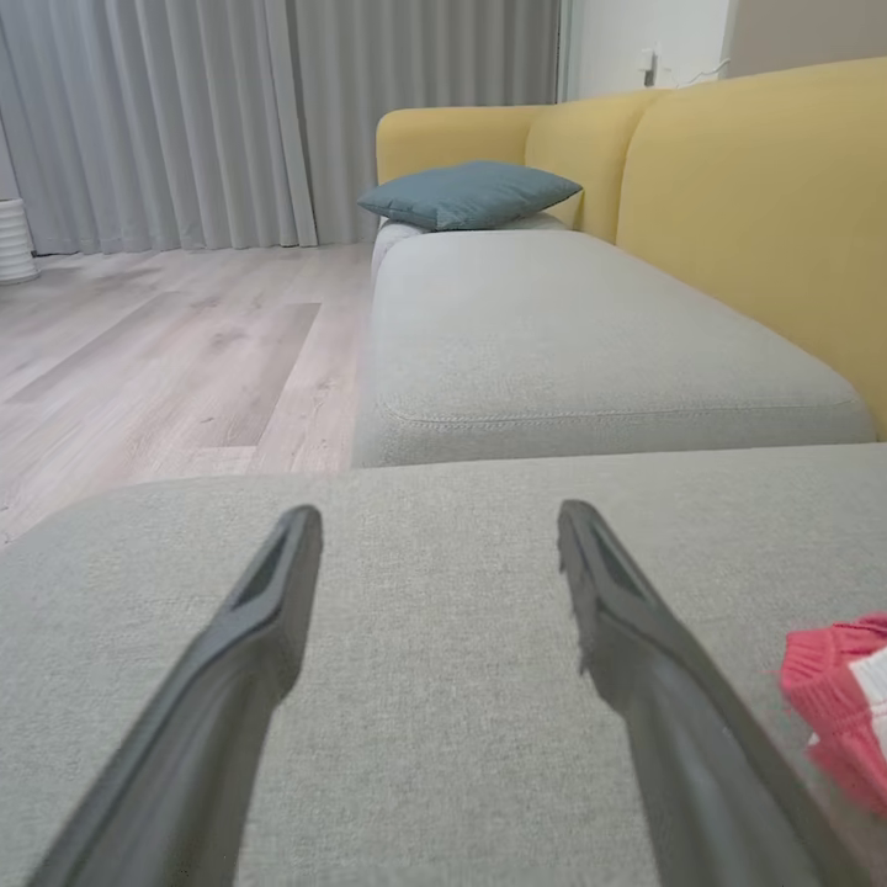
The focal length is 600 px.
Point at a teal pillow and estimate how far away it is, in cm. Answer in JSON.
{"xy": [471, 195], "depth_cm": 158.1}
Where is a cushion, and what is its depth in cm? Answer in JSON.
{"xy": [553, 352], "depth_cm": 68.2}
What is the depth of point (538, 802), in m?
0.21
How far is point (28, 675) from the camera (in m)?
0.28
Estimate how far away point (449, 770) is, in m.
0.23
